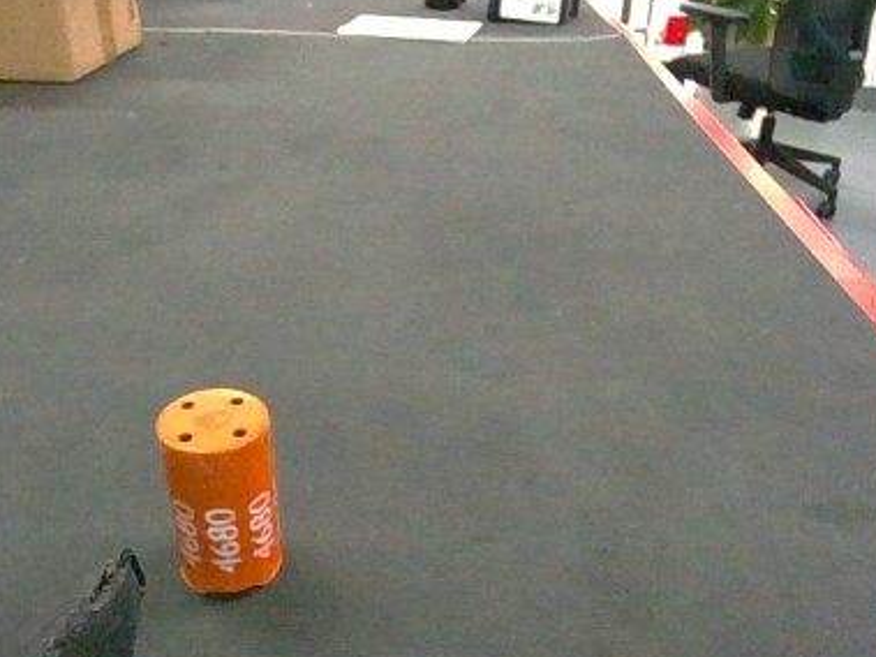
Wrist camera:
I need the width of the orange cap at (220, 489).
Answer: The span of the orange cap at (220, 489) from edge to edge is 43 mm.
